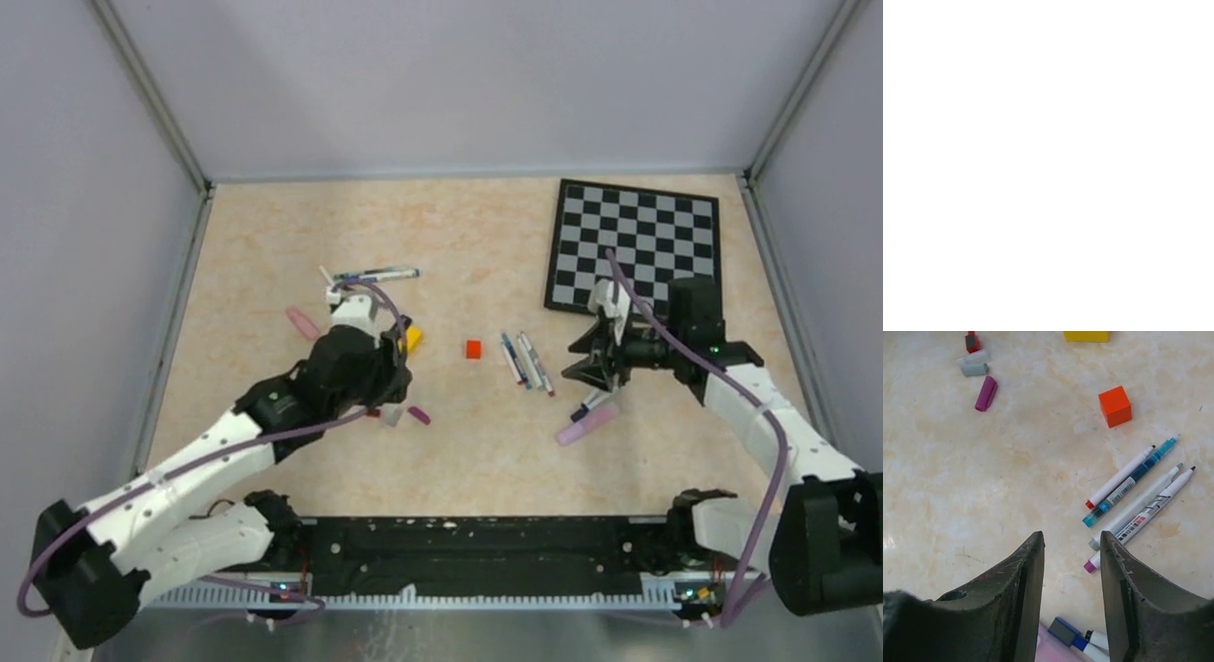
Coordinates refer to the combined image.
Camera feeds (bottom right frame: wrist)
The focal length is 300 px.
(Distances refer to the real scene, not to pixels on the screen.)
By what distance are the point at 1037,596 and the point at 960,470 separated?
234 millimetres

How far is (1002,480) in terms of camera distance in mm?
312

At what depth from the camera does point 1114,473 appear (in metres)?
0.281

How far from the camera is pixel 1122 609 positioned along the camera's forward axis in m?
0.086

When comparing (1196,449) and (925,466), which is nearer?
(1196,449)

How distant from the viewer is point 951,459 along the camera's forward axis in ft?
1.109

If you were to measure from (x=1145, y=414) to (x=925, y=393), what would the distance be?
26.5cm

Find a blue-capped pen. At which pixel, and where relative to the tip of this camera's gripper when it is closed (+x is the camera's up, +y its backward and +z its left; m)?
(1080, 643), offset (-0.097, -0.088, -0.014)

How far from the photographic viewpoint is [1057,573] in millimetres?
268

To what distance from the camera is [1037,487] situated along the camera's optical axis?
299mm

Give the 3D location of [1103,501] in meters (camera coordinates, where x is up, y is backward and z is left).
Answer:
(-0.005, -0.271, -0.051)

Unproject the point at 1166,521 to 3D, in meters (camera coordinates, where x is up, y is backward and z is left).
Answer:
(-0.022, -0.254, -0.104)

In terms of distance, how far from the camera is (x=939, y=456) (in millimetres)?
344

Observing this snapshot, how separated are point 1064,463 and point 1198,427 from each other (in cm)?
13.5

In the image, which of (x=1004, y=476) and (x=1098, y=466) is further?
(x=1004, y=476)

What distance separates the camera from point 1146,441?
28.2 centimetres

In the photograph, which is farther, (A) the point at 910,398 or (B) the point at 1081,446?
(A) the point at 910,398

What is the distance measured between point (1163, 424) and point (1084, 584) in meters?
0.171
